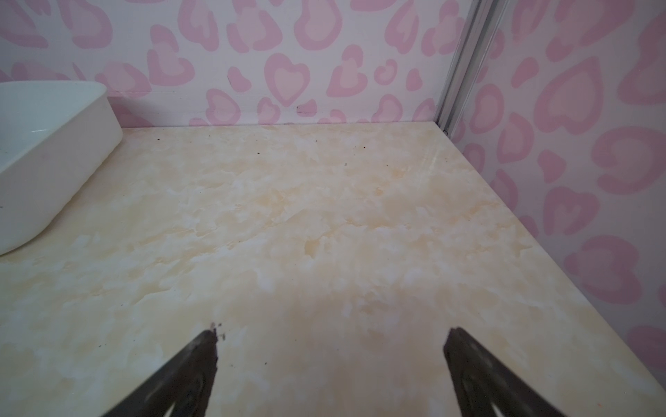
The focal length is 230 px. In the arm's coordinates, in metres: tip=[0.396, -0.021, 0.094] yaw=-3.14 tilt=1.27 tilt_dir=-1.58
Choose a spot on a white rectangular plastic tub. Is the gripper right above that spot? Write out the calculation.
White rectangular plastic tub: at (61, 132)
Spot straight below the gripper: (326, 392)
Error right in the picture: about -0.271 m
Error up in the picture: about 0.191 m
Picture right, in the arm's axes = (cos(yaw), sin(yaw)) = (cos(-3.14), sin(-3.14)) = (-1.000, -0.002)
Picture up, in the arm's axes = (-sin(yaw), cos(yaw)) = (0.002, -1.000)
Move = error right * picture right + error up * picture up = -0.271 * (-1.000, -0.002) + 0.191 * (0.002, -1.000) = (0.271, -0.190) m
Target = tip + move = (0.396, -0.021) + (0.271, -0.190) = (0.667, -0.211) m
Length of the move = sqrt(0.271^2 + (-0.190)^2) = 0.331 m
Lined up (within 0.02 m)? 0.331 >= 0.02, so no
